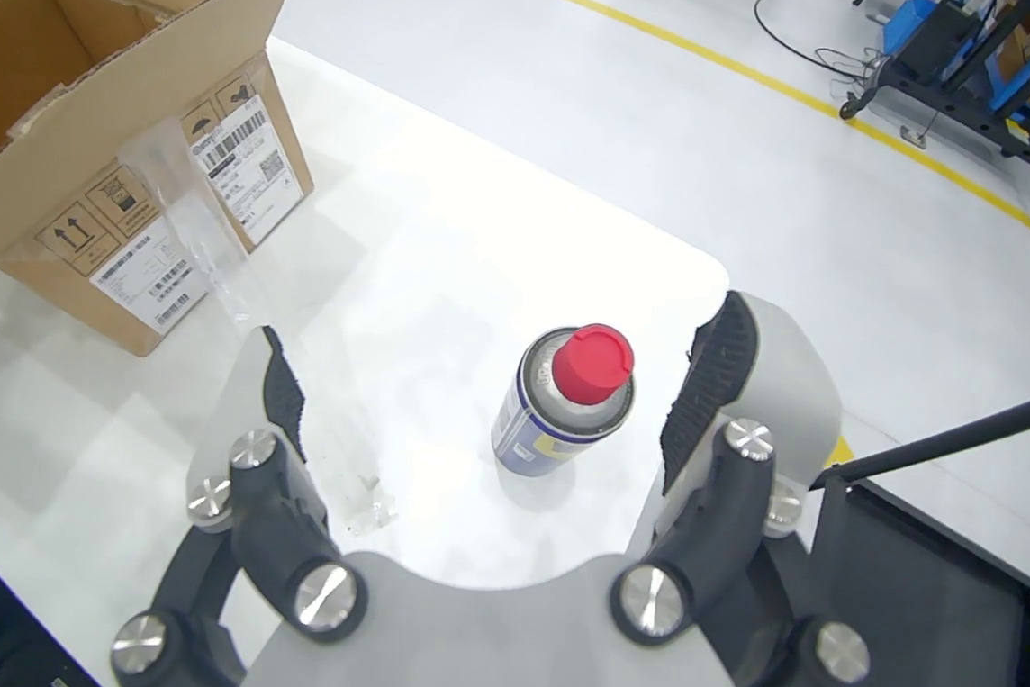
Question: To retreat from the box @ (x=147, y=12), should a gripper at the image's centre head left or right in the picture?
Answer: right

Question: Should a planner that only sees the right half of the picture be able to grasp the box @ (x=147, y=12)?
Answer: no

